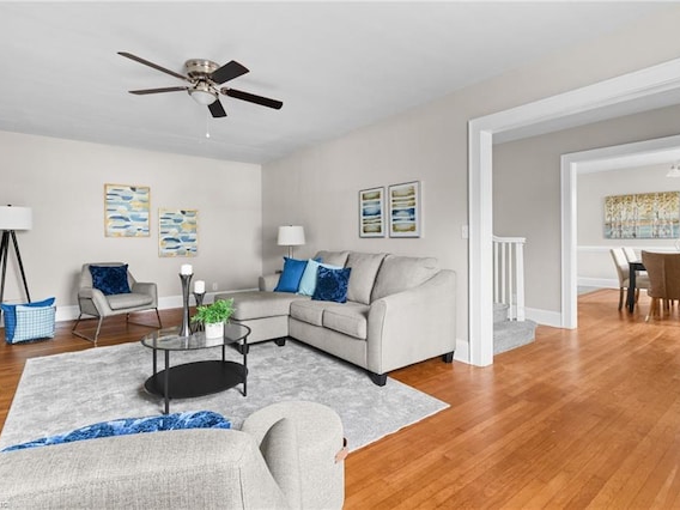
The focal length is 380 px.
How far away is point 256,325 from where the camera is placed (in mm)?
3700

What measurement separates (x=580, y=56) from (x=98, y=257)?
6113mm

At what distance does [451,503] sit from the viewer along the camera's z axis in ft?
5.16

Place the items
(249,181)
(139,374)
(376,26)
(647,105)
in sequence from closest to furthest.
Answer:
1. (376,26)
2. (139,374)
3. (647,105)
4. (249,181)

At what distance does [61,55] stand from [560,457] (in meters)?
4.16

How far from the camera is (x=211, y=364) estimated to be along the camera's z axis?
294cm

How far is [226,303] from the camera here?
9.30 ft

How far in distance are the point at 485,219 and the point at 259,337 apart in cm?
239

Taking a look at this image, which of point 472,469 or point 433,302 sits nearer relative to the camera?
point 472,469

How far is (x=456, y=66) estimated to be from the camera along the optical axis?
2970mm

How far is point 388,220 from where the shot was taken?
4.28 meters

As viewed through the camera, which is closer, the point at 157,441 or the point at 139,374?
the point at 157,441

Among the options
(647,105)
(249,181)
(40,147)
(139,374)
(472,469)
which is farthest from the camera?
(249,181)

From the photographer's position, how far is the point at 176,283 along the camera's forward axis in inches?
243

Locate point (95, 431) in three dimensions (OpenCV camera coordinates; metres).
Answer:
(-0.64, 0.46, 1.00)

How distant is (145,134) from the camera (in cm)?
497

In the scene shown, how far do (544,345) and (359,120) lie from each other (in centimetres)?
316

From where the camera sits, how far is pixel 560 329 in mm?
4443

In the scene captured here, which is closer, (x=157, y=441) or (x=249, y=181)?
(x=157, y=441)

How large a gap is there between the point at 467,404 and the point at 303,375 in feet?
4.20

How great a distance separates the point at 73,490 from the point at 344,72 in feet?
10.5

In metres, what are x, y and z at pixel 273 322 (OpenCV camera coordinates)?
(-0.66, 0.68, 3.78)

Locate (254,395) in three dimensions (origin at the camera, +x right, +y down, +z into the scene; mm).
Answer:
(-602, 994, 2675)
